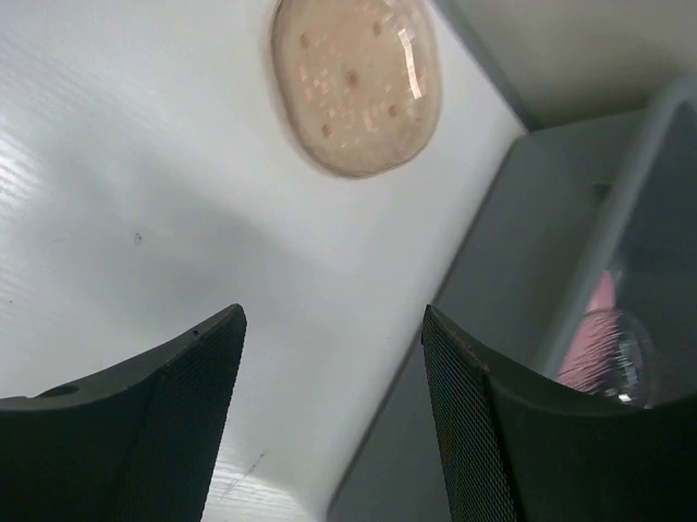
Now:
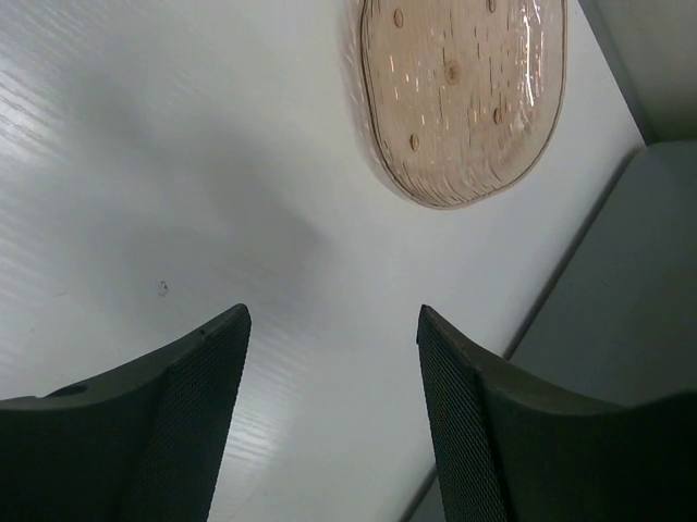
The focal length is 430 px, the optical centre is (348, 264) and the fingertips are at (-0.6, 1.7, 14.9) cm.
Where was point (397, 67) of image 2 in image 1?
[307, 76]
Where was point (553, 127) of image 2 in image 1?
[438, 117]
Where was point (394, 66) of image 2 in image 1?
[304, 75]
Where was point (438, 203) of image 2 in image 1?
[351, 175]
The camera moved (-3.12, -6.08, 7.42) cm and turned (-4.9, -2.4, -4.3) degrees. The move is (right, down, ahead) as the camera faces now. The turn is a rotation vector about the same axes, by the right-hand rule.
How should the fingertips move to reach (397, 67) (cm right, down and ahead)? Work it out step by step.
Same point in image 1: (307, 76)
Lens distortion: small
Without the rotation = (307, 76) rotated by (4.9, 2.4, 4.3) degrees = (340, 29)
Disparity in x = 340 - 397 = -57 px
Pixels from centre = 340 - 348 = -8 px
Depth = (focal length × move right - pixels from centre × move ahead) / disparity = (430 × (-3.12) - (-8) × 7.42) / (-57) = (-1341.6 - (-59.36)) / (-57) = -1282.24 / (-57) = 22.5 cm
Right of the camera ≈ 2.6 cm
Down from the camera ≈ -10.5 cm
From the fingertips = (right, down, depth) - fingertips = (2.6, -10.5, 22.5) - (-0.6, 1.7, 14.9) = (3.2, -12.2, 7.6) cm
Would closing now pinch that exact spot? no
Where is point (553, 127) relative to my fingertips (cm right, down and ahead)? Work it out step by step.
Same point in image 1: (438, 117)
Lens distortion: small
Without the rotation = (438, 117) rotated by (4.9, 2.4, 4.3) degrees = (473, 81)
Disparity in x = 473 - 553 = -80 px
Pixels from centre = 473 - 348 = 125 px
Depth = (focal length × move right - pixels from centre × move ahead) / disparity = (430 × (-3.12) - 125 × 7.42) / (-80) = (-1341.6 - 927.5) / (-80) = -2269.1 / (-80) = 28.4 cm
Right of the camera ≈ 13.7 cm
Down from the camera ≈ -9.2 cm
From the fingertips = (right, down, depth) - fingertips = (13.7, -9.2, 28.4) - (-0.6, 1.7, 14.9) = (14.3, -10.9, 13.5) cm
Would closing now pinch that exact spot? no
